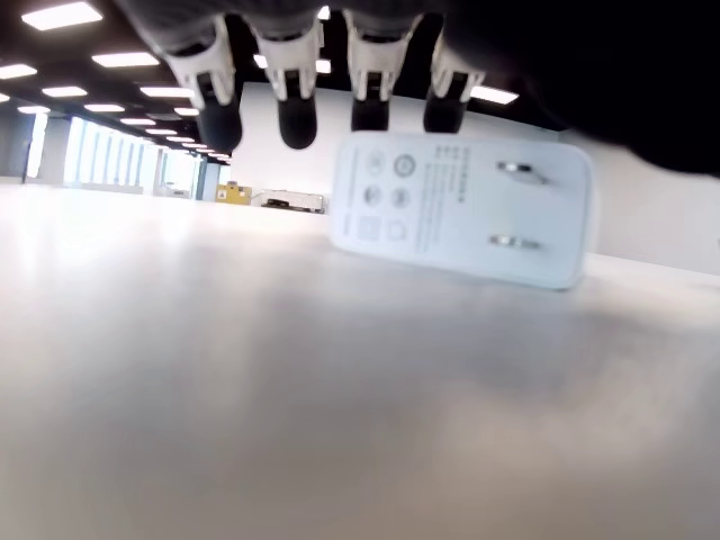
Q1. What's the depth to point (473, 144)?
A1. Approximately 4.1 in

